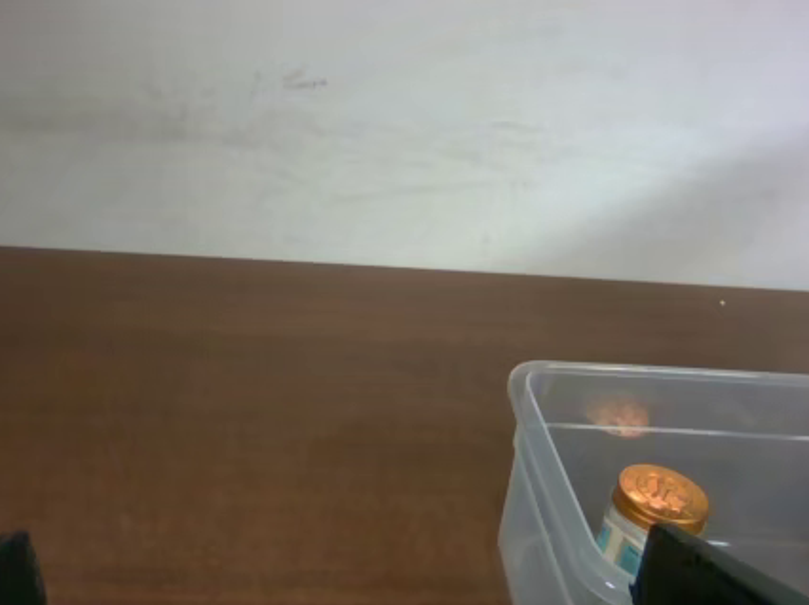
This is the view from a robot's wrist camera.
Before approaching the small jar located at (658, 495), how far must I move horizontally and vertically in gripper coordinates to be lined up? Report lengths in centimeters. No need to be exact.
15cm right / 12cm down
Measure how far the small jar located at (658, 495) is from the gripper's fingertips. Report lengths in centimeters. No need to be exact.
24cm
